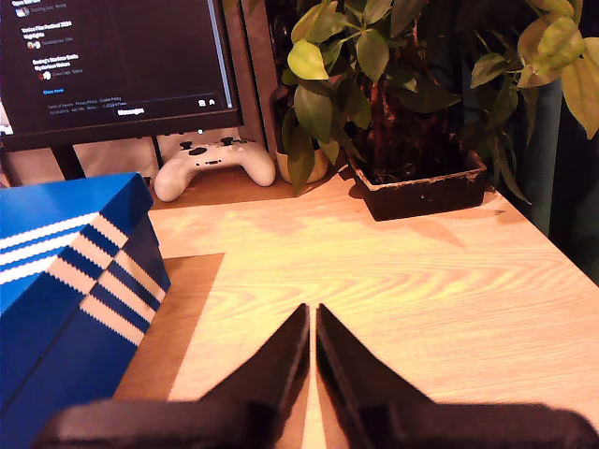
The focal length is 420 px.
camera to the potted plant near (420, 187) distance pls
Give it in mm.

430 mm

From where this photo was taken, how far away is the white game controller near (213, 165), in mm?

569 mm

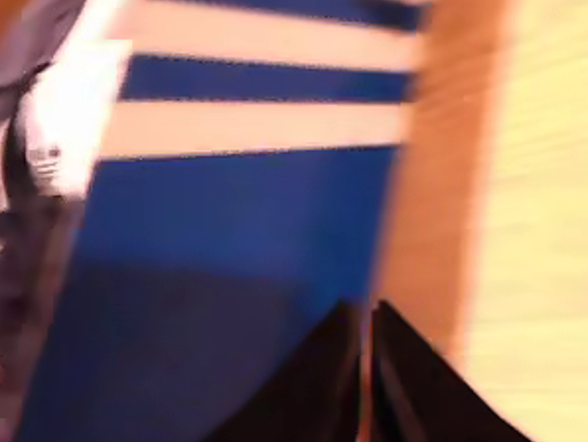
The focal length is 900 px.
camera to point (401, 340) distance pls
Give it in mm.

117 mm

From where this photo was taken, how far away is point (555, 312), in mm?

235 mm

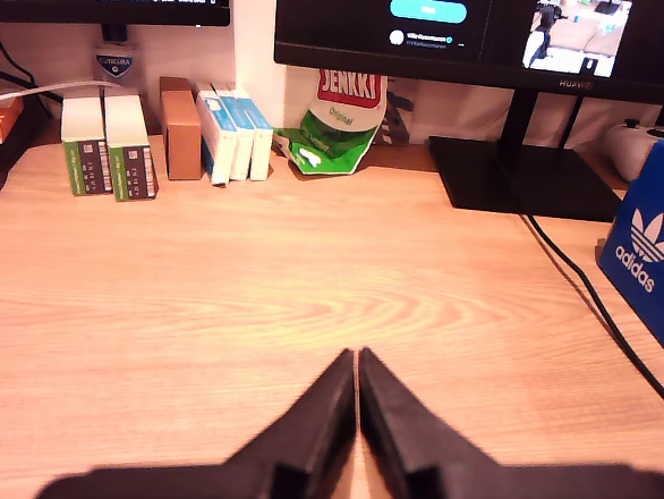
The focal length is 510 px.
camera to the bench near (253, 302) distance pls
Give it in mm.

341 mm

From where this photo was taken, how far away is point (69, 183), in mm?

452 mm

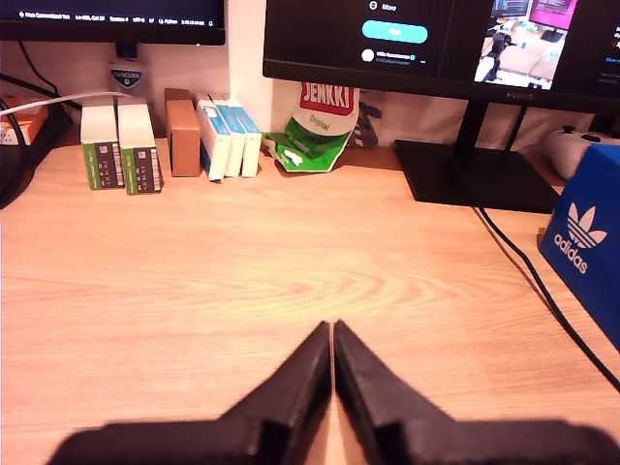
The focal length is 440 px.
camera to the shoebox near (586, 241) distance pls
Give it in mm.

366 mm

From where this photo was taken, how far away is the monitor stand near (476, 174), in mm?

564 mm

